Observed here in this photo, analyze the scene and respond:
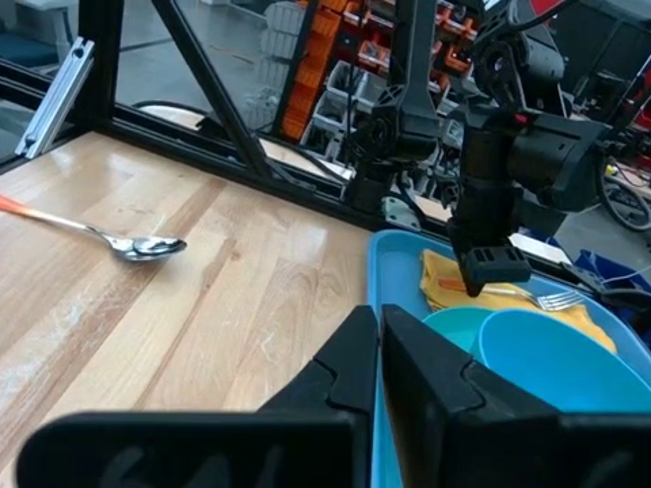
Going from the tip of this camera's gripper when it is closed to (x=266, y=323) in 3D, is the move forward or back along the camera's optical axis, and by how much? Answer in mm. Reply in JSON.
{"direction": "forward", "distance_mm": 270}

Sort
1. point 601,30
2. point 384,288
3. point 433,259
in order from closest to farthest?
point 384,288
point 433,259
point 601,30

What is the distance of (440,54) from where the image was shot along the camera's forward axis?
1.960m

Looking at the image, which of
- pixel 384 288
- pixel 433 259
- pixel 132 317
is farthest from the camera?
pixel 433 259

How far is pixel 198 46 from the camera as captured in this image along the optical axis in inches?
19.62

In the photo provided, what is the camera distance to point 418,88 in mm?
519

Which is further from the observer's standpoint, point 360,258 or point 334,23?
point 334,23

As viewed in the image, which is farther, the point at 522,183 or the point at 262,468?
the point at 522,183

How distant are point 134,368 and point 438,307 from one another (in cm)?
30.8

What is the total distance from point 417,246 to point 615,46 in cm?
413.2

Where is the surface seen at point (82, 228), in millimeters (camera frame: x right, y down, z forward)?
(-218, -14, 395)

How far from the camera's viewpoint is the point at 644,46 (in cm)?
354.6

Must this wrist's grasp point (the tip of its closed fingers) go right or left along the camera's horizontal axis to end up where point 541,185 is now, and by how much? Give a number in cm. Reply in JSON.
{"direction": "right", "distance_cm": 17.2}

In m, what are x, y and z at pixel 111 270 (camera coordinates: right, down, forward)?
(-0.178, 0.022, 0.369)

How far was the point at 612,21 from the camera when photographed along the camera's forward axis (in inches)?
139.25

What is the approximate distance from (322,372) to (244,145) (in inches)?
20.29

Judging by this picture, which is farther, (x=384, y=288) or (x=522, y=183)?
(x=384, y=288)

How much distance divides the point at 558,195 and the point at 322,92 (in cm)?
216.1

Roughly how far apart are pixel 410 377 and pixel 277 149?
65.0cm

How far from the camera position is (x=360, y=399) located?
0.061 meters

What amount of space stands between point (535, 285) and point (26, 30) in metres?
2.087

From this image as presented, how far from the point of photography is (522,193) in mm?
420

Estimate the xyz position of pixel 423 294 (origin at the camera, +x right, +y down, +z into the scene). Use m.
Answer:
(0.110, 0.057, 0.493)

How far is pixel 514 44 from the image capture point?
1.293 feet

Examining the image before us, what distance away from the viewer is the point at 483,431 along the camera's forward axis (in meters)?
0.050

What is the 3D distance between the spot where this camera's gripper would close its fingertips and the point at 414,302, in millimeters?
378

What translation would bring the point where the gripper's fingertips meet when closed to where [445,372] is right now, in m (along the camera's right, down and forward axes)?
(0.007, 0.001, -0.039)
